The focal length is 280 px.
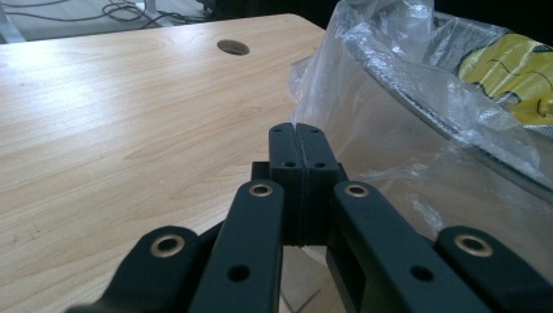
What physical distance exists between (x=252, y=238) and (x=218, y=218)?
6.36 inches

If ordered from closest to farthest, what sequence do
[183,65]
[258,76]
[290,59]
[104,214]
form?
[104,214], [183,65], [258,76], [290,59]

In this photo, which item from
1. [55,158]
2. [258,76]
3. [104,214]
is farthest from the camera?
[258,76]

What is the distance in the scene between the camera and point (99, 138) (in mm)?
239

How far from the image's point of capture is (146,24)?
5.452ft

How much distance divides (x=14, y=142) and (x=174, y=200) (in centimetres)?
13.1

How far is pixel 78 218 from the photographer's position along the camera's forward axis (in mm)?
188

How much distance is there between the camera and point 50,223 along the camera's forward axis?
0.594ft

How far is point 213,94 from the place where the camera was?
1.067ft

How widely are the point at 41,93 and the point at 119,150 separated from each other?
10.4 centimetres

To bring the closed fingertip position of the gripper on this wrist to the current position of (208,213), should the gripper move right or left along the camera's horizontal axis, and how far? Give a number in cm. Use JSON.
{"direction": "left", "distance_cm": 5.7}

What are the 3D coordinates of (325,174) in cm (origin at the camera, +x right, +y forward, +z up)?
(1.5, 8.6, -0.5)

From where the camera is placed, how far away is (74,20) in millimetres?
1523

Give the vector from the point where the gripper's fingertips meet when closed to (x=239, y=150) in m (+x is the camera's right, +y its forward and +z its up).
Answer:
(-0.040, 0.164, 0.001)

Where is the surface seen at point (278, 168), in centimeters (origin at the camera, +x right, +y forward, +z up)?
(0.1, 8.5, -0.4)

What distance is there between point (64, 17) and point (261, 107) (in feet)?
5.833

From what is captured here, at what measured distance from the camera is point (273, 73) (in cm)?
39.6

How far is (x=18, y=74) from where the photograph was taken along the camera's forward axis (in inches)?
10.56

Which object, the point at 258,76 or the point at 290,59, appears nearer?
the point at 258,76

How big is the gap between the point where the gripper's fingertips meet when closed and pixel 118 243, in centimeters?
14.5

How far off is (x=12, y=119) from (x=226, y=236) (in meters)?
0.271

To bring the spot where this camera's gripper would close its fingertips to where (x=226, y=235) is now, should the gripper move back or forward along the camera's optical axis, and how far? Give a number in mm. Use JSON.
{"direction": "back", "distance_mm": 47}

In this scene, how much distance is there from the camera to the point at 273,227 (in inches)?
2.51

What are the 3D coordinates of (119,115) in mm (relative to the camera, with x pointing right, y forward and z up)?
(-147, 264, 39)

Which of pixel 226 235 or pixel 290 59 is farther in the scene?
pixel 290 59

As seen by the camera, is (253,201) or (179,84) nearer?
(253,201)

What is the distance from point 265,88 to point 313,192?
0.295 metres
